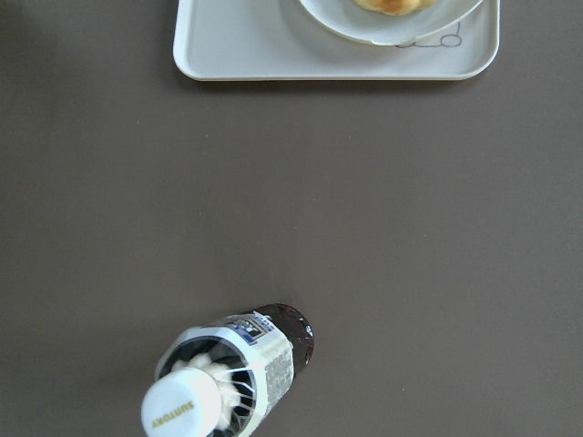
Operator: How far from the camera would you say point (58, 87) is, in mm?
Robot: 455 mm
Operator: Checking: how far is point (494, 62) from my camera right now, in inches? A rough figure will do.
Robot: 15 in
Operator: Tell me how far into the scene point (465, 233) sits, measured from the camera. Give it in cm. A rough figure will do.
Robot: 36 cm
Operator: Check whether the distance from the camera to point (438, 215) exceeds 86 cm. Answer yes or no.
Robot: no
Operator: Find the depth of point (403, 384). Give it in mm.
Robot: 352 mm
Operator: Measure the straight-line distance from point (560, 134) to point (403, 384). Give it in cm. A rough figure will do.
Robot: 25 cm
